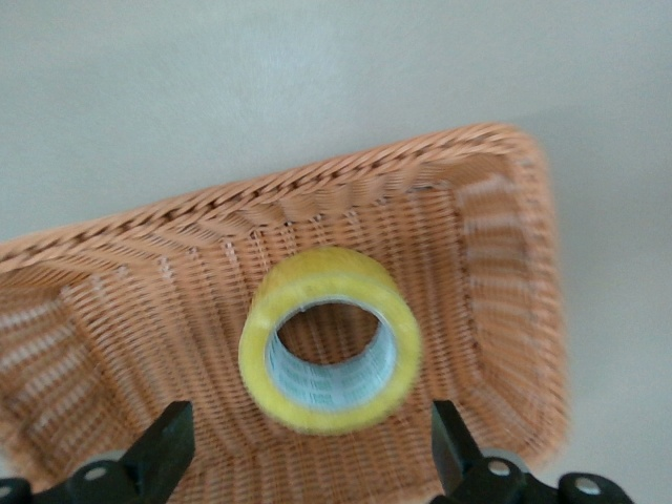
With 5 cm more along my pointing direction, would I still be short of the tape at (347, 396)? yes
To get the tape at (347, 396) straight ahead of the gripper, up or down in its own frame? down
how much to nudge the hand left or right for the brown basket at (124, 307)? left by 13.7 cm
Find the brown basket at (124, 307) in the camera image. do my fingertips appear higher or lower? lower
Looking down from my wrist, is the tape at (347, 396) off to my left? no
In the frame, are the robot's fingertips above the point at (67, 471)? yes
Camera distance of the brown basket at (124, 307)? 27.7 cm
